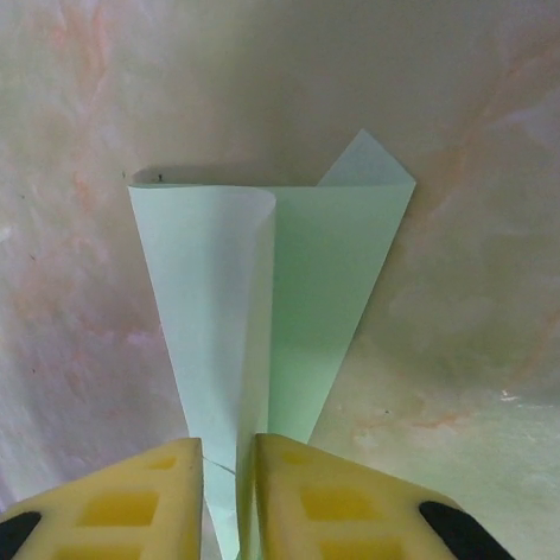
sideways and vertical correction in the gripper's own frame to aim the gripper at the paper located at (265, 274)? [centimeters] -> right: 0.9, up: 2.5
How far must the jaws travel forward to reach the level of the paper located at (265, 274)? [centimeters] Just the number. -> 3.4
